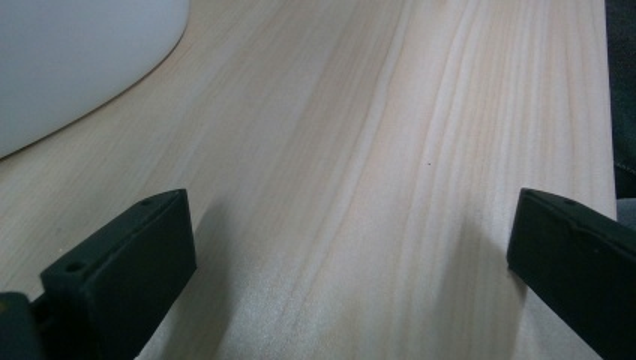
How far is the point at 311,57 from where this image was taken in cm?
13.6

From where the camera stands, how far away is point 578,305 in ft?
0.22

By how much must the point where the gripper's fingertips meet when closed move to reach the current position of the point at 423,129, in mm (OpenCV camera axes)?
(29, -26, 6)

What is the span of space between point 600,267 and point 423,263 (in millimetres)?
43

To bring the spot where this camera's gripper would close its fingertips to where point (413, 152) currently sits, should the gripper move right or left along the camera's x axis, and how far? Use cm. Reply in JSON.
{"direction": "right", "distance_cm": 2.4}

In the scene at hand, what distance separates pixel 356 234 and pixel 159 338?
62 mm

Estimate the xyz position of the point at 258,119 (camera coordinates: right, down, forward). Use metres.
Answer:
(-0.022, -0.023, 0.121)

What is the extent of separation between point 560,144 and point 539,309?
61mm

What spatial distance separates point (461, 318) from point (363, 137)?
65mm

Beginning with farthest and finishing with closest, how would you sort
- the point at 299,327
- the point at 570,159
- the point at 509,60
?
the point at 509,60 > the point at 570,159 > the point at 299,327

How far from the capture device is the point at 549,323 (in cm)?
8.9

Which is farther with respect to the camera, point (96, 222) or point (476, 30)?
point (476, 30)

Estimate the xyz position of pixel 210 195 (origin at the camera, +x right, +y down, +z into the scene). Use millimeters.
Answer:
(-35, 5, 106)

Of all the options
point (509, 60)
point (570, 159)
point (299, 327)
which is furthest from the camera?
point (509, 60)

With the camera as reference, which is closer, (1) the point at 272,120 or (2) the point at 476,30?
(1) the point at 272,120

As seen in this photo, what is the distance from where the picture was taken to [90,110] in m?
0.12

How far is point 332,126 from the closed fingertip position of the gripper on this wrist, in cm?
2.8

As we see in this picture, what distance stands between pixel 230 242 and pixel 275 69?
0.07 meters

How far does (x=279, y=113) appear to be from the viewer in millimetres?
122

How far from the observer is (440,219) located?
104 mm

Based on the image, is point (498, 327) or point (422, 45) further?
point (422, 45)

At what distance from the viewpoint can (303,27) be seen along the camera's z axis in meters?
0.14

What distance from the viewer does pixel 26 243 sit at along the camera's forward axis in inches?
3.85

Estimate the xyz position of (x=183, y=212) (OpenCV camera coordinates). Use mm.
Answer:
(-32, 8, 77)

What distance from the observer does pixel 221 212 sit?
0.10m

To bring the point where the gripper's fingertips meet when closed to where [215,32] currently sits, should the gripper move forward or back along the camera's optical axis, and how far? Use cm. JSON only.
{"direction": "forward", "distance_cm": 2.8}

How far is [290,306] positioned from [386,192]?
4.7 centimetres
